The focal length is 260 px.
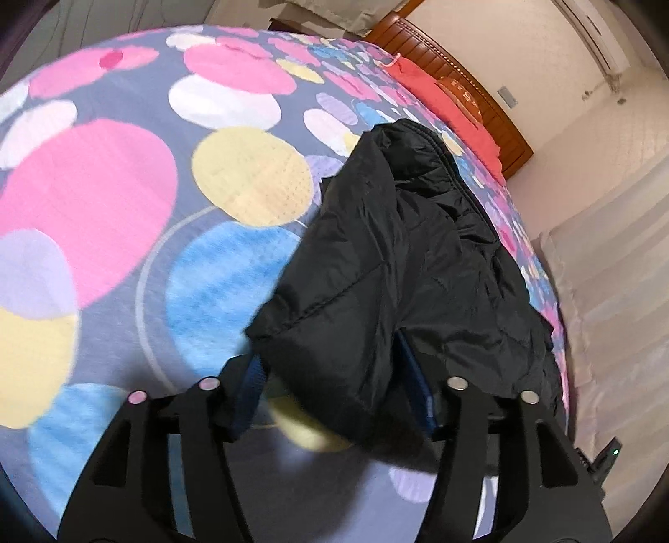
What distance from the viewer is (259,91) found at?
0.224 meters

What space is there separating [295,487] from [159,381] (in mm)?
80

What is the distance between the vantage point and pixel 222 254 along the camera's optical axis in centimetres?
12.8

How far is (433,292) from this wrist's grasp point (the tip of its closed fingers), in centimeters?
7.0

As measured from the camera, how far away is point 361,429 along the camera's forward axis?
0.317ft

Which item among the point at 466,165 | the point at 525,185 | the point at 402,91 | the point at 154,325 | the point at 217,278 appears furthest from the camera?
the point at 525,185

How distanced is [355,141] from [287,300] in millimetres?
260

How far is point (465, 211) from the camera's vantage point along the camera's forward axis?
24.1 cm

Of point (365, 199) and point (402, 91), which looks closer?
point (365, 199)

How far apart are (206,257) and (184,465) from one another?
103mm

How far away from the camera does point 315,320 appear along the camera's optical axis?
3.70 inches

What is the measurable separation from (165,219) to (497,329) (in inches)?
9.02

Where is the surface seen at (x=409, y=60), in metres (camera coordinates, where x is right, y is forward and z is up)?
(0.451, 1.131, 1.283)

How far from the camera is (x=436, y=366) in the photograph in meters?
0.082

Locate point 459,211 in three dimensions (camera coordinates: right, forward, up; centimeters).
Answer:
(12.8, 24.0, 6.1)

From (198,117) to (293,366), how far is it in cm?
19.6

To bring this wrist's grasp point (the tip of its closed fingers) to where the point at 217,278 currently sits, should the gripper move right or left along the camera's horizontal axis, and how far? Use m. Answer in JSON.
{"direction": "left", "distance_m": 0.059}

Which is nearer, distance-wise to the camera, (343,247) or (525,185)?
(343,247)

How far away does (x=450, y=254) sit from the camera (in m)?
0.185

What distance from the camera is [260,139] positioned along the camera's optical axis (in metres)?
0.188

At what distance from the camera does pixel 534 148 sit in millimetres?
1355

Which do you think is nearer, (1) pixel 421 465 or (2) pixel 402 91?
(1) pixel 421 465

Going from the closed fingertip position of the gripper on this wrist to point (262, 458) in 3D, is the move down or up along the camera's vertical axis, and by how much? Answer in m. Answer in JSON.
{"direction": "down", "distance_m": 0.051}

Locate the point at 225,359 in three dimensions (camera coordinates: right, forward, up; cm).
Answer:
(-5.0, 10.5, -4.0)

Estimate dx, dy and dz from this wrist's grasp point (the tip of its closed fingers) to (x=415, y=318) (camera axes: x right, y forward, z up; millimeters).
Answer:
(45, 8, 8)

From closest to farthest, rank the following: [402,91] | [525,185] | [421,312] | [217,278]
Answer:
[217,278] < [421,312] < [402,91] < [525,185]

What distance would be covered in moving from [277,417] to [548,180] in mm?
1825
